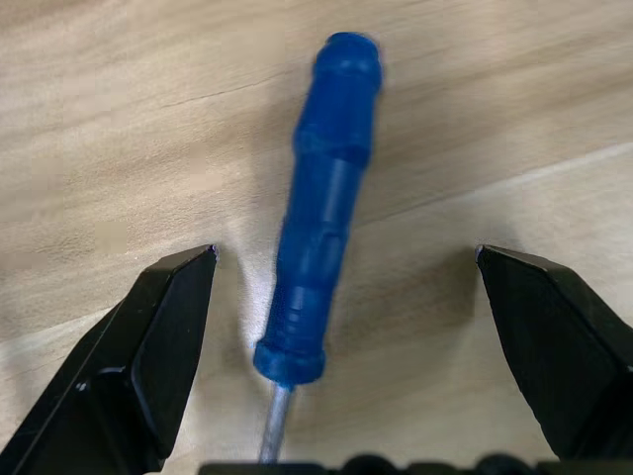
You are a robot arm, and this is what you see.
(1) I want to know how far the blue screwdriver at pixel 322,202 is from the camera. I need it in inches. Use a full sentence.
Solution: The blue screwdriver at pixel 322,202 lies at roughly 4 inches from the camera.
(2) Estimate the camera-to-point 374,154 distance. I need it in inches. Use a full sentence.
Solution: The range from the camera to point 374,154 is 4 inches.
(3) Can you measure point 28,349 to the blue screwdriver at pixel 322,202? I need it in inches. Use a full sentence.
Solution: The vector from point 28,349 to the blue screwdriver at pixel 322,202 has a length of 4 inches.
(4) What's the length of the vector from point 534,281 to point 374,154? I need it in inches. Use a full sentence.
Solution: Point 534,281 and point 374,154 are 2 inches apart.
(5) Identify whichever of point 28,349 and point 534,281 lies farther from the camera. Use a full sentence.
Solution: As for point 28,349 and point 534,281, the farther away is point 28,349.
